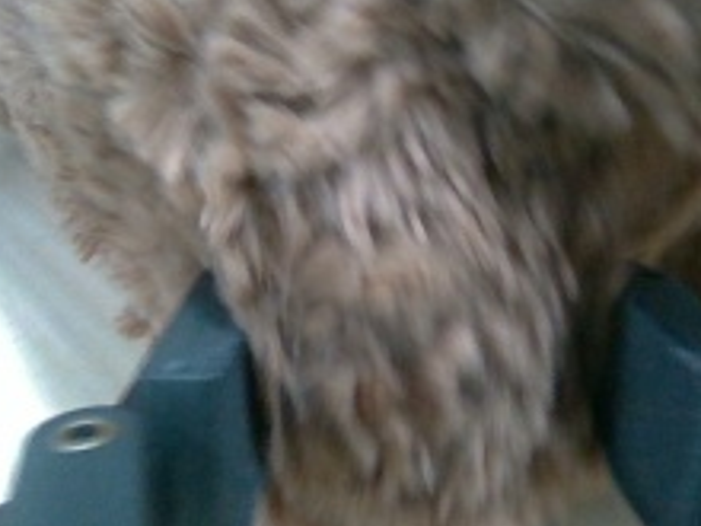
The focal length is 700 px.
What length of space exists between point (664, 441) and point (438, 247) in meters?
0.033

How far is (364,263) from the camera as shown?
0.074 metres

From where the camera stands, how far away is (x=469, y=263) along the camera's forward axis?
7.5 centimetres

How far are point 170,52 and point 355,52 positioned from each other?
2.4 cm

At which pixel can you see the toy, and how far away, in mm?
[396, 352], 75 mm

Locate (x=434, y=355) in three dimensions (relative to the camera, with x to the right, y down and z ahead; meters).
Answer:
(0.009, 0.010, 0.075)

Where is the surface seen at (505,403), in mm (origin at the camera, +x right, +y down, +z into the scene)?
(17, 16, 76)

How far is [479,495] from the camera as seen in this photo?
7.8cm

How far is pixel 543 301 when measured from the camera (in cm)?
7.7

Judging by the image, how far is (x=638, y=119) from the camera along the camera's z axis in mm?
75

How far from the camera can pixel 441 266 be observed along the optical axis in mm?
74

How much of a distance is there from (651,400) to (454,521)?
2.7cm

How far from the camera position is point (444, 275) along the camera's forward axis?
74mm

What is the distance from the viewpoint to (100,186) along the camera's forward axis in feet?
0.361

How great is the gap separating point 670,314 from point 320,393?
0.042 meters
